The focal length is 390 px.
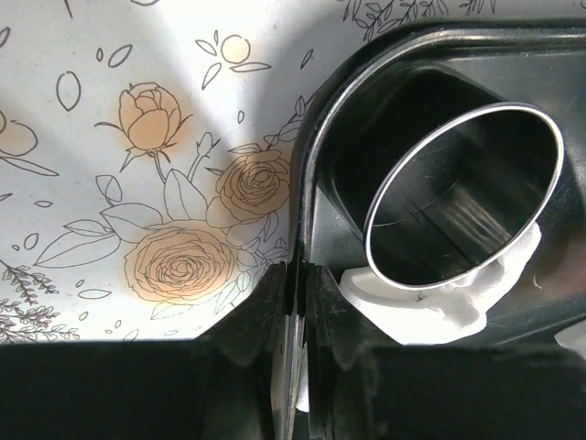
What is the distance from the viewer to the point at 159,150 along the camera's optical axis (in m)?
0.114

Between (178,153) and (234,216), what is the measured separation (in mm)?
31

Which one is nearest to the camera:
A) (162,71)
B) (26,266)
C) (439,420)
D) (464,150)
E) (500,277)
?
(439,420)

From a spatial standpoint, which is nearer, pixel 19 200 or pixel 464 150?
pixel 19 200

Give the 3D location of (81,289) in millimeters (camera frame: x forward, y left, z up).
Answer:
(135, 72, -23)

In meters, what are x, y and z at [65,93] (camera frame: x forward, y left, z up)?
(0.098, 0.056, 0.031)

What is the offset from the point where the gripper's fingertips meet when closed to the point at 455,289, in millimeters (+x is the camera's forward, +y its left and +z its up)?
(29, -72, -12)

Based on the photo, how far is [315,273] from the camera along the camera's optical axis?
126 millimetres

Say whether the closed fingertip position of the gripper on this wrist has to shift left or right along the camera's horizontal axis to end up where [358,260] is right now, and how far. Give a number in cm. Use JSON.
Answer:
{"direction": "right", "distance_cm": 2.5}

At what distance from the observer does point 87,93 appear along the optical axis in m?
0.099

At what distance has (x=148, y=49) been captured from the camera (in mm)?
98

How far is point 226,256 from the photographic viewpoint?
0.483 ft

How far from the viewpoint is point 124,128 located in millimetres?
107

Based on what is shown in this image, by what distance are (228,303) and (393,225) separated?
75 mm

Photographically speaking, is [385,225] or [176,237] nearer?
[176,237]

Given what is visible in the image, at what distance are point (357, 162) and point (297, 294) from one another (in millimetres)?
47

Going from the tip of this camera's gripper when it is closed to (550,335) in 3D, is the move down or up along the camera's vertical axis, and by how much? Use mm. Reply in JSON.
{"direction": "down", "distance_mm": 70}

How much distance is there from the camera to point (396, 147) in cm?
11.1

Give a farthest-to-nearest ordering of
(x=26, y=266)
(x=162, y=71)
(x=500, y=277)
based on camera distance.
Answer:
(x=500, y=277) → (x=26, y=266) → (x=162, y=71)

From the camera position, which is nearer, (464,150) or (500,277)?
(464,150)

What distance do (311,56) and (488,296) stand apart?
136 millimetres

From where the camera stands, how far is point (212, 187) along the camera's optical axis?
5.02 inches

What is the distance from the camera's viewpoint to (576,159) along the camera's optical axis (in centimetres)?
17.8

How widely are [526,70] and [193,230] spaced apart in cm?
13.0

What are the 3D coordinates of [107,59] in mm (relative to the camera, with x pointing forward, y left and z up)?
(96, 45, 39)

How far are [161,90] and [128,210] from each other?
39mm

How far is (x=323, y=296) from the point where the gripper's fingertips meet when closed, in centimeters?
4.5
